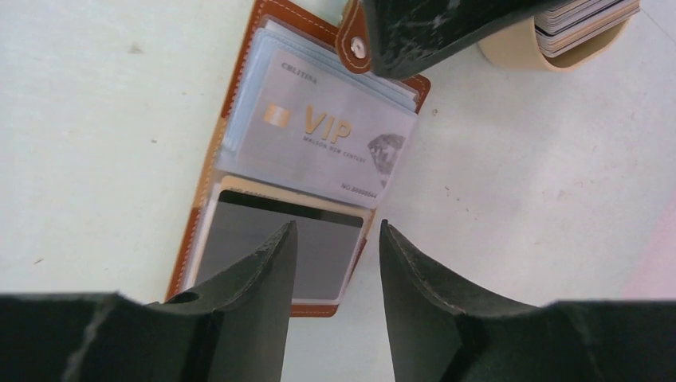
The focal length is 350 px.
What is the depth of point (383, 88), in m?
0.179
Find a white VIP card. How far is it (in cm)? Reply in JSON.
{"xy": [327, 130], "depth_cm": 17.0}
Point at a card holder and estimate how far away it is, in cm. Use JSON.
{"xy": [237, 196], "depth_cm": 16.1}
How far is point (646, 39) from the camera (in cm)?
30.9
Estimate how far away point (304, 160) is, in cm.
16.9
